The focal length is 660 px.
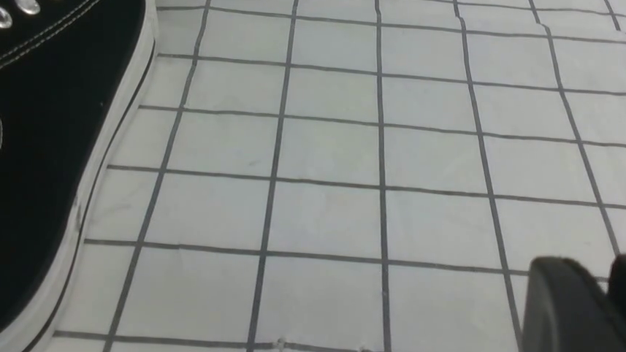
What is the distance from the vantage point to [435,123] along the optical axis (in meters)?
0.322

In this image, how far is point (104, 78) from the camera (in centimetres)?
28.3

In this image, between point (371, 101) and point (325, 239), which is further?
point (371, 101)

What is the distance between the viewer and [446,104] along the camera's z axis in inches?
13.05

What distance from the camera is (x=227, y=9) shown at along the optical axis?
0.376 m

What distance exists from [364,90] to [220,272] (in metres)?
0.128

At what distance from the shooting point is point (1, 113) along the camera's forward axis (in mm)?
227

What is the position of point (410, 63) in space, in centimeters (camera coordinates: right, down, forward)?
(5.2, -6.0, 35.2)

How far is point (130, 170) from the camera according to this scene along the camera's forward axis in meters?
0.289

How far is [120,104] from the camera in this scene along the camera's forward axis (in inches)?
11.79

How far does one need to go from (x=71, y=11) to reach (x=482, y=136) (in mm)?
193

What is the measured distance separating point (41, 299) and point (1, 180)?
0.137ft

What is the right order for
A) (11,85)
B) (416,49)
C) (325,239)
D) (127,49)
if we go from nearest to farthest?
(11,85) < (325,239) < (127,49) < (416,49)

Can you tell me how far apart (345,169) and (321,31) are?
10.5 centimetres

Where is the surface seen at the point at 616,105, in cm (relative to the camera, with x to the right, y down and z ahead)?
(15.6, -3.6, 33.9)

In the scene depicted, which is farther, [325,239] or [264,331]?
[325,239]

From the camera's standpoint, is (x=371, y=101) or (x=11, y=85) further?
(x=371, y=101)

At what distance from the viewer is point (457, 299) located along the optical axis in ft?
0.835

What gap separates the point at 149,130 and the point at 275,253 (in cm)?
9.0

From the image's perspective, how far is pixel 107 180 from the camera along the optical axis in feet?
0.934

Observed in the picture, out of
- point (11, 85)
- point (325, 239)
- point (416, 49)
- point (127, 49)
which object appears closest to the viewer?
point (11, 85)

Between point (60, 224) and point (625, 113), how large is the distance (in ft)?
0.891

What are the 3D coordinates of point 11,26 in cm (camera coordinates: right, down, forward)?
(-11.4, -5.7, 25.3)
